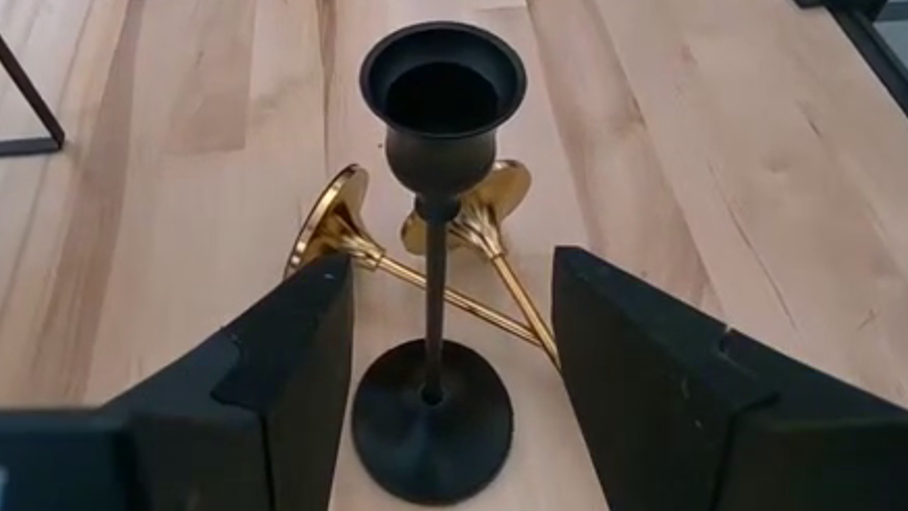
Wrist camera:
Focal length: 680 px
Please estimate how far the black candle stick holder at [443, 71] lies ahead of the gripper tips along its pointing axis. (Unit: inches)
1.5 inches
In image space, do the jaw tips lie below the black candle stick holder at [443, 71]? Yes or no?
Yes
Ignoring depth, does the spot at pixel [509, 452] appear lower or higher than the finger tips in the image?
Lower
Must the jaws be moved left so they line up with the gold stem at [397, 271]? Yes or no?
Yes
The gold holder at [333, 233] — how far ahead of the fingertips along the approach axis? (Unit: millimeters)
165 millimeters
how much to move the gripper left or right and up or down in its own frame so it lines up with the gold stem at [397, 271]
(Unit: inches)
Left by 0.4 inches and down by 3.6 inches
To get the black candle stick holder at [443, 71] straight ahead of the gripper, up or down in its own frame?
Up
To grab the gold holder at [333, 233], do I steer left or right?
Left
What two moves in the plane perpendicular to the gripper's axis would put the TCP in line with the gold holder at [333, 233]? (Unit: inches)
Left by 1.5 inches and down by 2.8 inches
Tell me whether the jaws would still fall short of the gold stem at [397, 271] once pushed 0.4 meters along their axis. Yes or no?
No
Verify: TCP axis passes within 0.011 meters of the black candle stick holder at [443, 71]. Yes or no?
No
